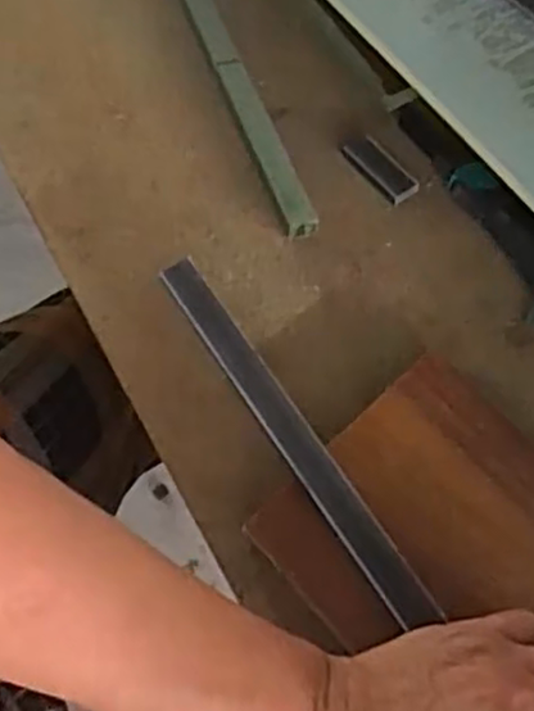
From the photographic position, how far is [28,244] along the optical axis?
1.06 m

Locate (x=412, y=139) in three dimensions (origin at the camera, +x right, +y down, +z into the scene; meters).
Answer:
(0.086, -0.128, 0.487)

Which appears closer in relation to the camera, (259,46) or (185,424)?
(185,424)

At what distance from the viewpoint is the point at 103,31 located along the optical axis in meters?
0.53

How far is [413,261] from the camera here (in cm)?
46.6

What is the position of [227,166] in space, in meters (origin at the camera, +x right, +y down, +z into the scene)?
(-0.022, -0.109, 0.480)

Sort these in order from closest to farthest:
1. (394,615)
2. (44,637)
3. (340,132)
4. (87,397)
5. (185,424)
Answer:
(44,637)
(394,615)
(185,424)
(340,132)
(87,397)

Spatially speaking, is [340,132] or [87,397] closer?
[340,132]

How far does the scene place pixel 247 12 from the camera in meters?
0.52

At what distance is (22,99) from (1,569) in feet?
1.00

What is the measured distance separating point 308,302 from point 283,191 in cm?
6.3

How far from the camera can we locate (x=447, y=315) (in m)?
0.45

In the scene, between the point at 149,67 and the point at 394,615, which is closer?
the point at 394,615

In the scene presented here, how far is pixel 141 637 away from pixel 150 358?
16.1cm

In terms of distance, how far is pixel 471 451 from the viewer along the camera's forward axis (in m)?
0.42

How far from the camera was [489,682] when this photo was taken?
34.2 cm

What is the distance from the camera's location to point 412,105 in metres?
0.49

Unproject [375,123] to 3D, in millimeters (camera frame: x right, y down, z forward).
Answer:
(65, -139, 495)

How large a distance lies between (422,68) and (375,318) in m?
0.14

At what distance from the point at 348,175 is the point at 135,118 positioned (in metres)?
0.13

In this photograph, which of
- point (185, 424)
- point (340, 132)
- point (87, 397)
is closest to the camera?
point (185, 424)

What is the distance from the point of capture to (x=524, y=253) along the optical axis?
457mm

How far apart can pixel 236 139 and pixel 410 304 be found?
13.9cm
